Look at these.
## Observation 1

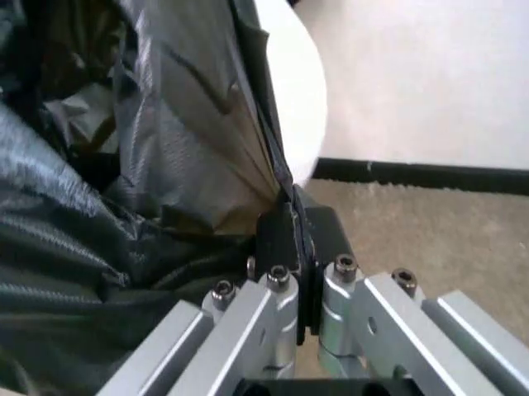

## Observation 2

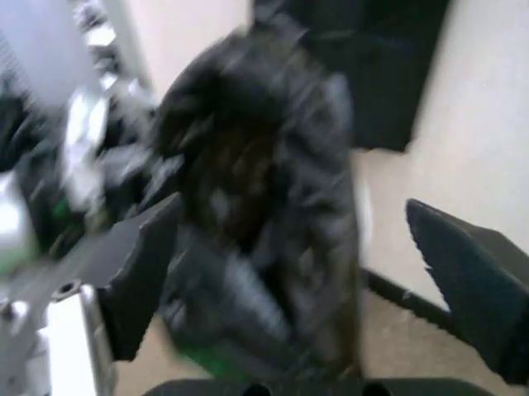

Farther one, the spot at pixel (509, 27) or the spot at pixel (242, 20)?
The spot at pixel (242, 20)
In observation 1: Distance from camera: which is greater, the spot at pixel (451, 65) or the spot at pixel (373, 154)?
The spot at pixel (373, 154)
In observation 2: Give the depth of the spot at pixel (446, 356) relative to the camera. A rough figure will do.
About 60 cm
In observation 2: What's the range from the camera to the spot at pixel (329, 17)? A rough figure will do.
About 37 cm
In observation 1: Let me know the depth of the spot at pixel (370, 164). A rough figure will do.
About 60 cm
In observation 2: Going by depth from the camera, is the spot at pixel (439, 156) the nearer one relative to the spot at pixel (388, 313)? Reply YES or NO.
YES
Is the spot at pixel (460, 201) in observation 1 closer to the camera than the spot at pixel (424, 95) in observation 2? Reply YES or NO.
NO
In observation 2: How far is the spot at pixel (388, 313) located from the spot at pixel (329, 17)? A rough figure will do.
About 55 cm
